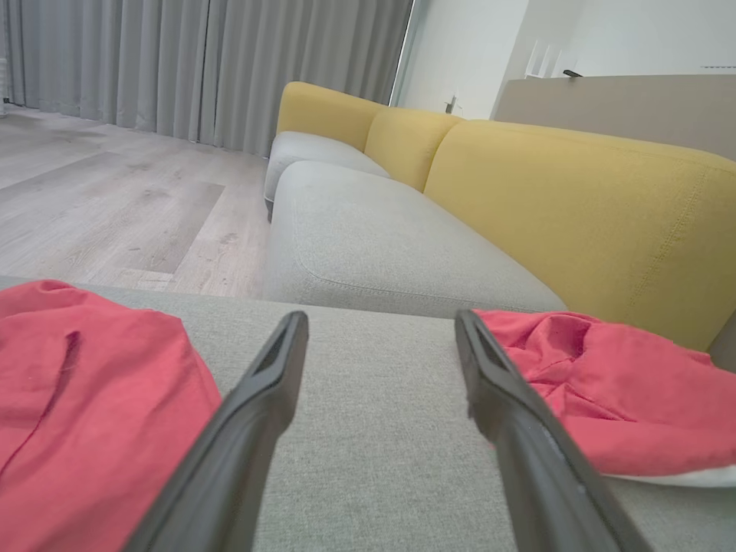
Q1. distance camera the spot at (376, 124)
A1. It's about 252.6 cm away.

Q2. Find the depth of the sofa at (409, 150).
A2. Its depth is about 186.8 cm.

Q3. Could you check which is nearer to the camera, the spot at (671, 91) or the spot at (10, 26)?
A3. Should be the spot at (671, 91).

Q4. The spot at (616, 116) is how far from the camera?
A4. It's about 113.0 cm away.

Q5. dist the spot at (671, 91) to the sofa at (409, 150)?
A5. Somewhere around 108.9 cm.

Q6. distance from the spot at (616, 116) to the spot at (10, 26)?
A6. Looks like 390.0 cm.

